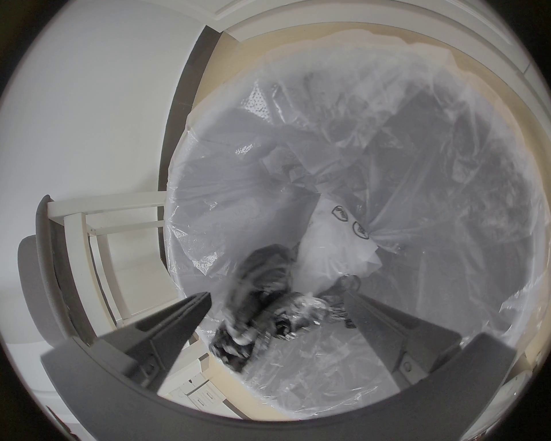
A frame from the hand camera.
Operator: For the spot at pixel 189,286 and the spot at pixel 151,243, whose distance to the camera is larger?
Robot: spot at pixel 151,243
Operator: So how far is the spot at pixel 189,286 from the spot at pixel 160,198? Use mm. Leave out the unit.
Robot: 220
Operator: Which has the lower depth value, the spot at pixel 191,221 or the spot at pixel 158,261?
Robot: spot at pixel 191,221
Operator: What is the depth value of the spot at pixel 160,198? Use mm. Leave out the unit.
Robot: 251
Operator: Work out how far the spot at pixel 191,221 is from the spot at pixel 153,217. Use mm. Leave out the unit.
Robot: 714
